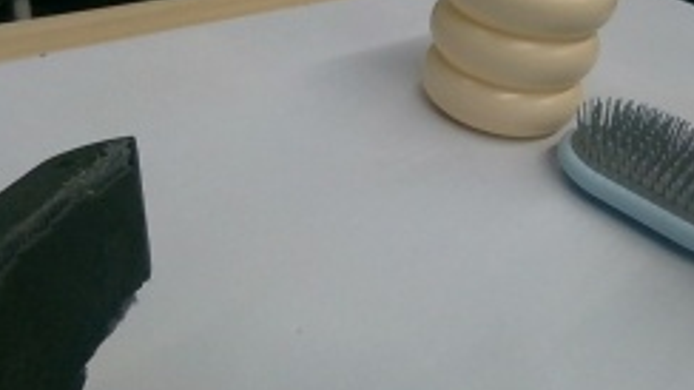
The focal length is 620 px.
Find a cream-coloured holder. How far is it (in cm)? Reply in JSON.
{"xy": [524, 9], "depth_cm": 32.4}
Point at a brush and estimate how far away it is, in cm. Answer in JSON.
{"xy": [649, 163], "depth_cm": 32.2}
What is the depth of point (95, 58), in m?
0.38
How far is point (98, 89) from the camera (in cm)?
34.8
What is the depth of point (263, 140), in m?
0.33
